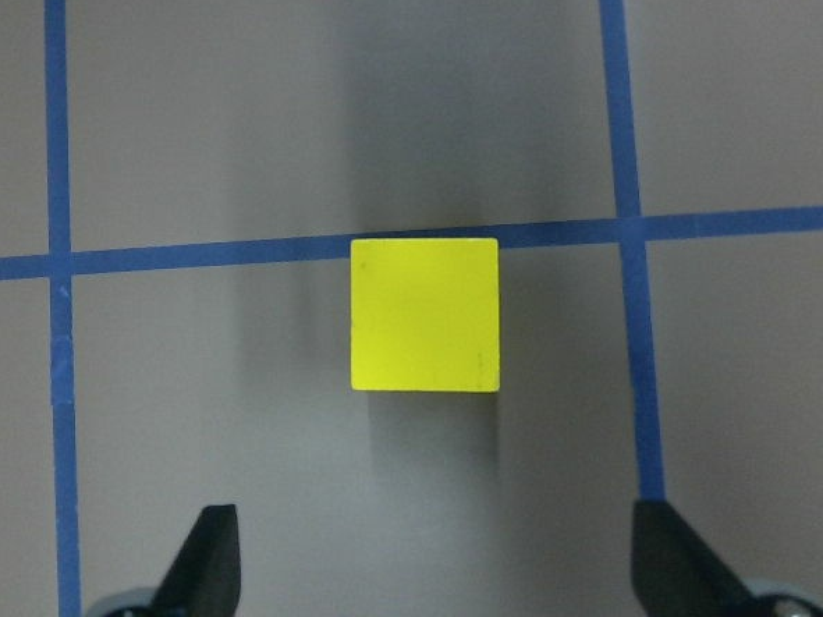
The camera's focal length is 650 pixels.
Is the gripper going to be short of the small bright yellow cube block at (425,293) even after moving 0.2 m in the direction it points? Answer: No
Gripper pointing at the small bright yellow cube block at (425,293) with under 0.021 m of offset from its axis? Answer: No
